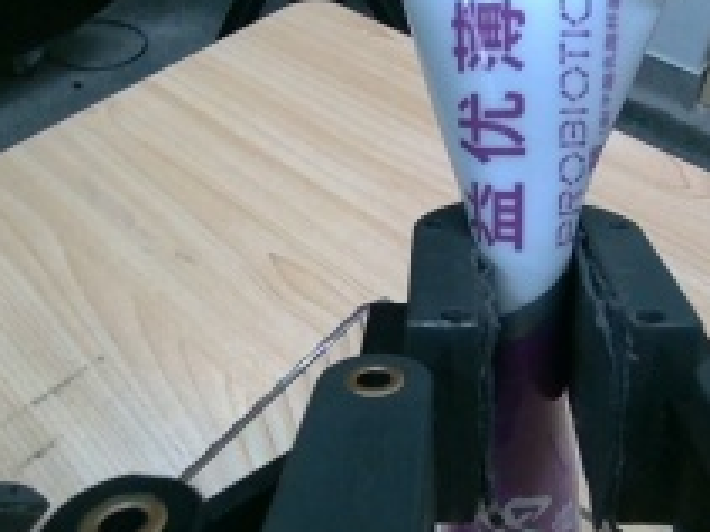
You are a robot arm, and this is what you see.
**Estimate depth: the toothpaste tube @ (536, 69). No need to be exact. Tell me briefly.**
Relative to the camera, the toothpaste tube @ (536, 69) sits at a depth of 7 cm.

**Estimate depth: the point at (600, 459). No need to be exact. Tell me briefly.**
Relative to the camera, the point at (600, 459) sits at a depth of 8 cm.

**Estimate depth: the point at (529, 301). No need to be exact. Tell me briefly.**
Relative to the camera, the point at (529, 301) sits at a depth of 9 cm.

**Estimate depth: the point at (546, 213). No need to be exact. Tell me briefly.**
Relative to the camera, the point at (546, 213) sits at a depth of 8 cm.

